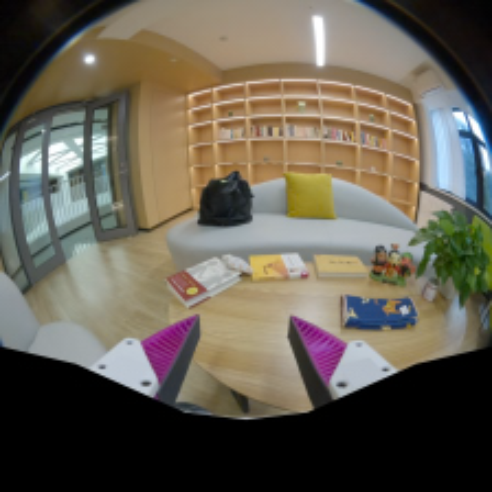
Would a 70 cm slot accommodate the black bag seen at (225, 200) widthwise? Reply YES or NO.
YES

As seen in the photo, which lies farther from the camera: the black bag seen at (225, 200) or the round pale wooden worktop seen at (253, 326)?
the black bag

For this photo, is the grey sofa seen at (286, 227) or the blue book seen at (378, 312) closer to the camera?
the blue book

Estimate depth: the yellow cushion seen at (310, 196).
about 1421 mm

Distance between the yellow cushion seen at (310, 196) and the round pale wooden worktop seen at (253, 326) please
about 1225 mm

